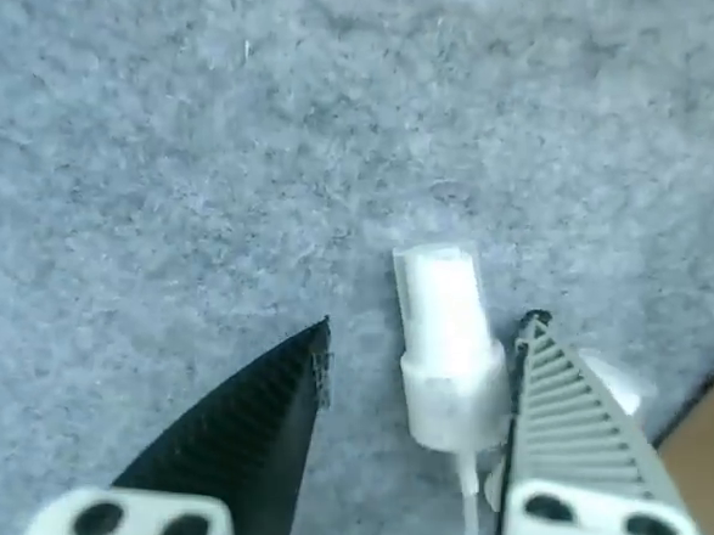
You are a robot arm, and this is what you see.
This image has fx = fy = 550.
- Let me know the depth of the point at (646,355).
- about 0.129 meters
- Let me know the depth of the point at (627,443).
- about 0.092 meters
- Let me know the depth of the point at (485,332).
- about 0.121 meters
- Let me know the depth of the point at (554,356).
- about 0.113 meters
- Let me know the depth of the point at (358,93).
- about 0.111 meters
- Let me know the depth of the point at (83,393).
- about 0.133 meters
- Is the point at (377,315) at less than 0.3 meters from the camera? (yes/no)
- yes
